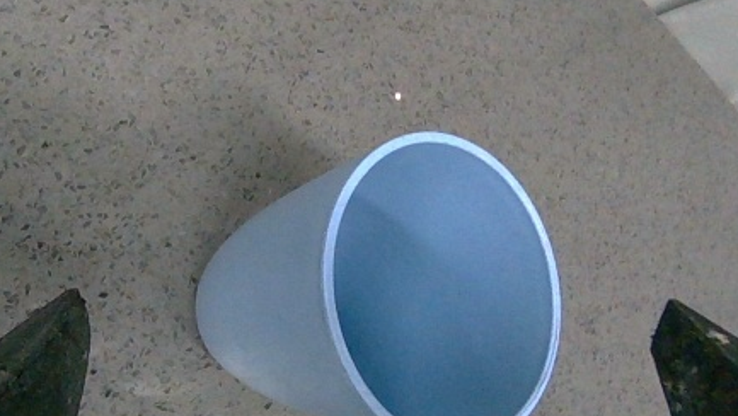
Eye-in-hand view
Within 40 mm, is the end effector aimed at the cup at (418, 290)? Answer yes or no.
no
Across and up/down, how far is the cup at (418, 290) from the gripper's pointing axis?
right by 2.8 cm, then down by 6.8 cm
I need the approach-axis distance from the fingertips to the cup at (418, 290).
9.9 cm
